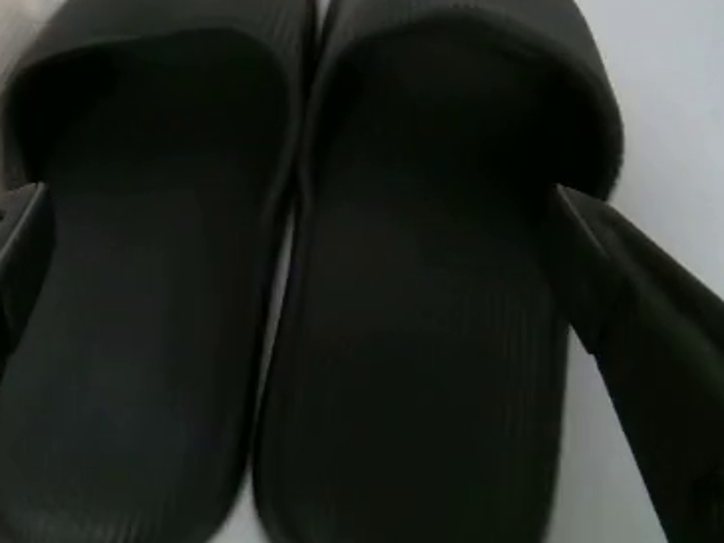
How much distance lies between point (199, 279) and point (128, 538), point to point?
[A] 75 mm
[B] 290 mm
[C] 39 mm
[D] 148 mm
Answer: A
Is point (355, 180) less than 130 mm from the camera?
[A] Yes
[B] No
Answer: B
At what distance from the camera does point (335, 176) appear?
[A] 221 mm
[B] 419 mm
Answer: A
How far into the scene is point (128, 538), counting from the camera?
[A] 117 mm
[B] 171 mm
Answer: B
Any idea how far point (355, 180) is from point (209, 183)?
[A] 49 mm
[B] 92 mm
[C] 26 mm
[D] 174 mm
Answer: A
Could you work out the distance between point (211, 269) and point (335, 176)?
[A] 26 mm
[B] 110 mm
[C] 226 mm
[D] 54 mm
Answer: D
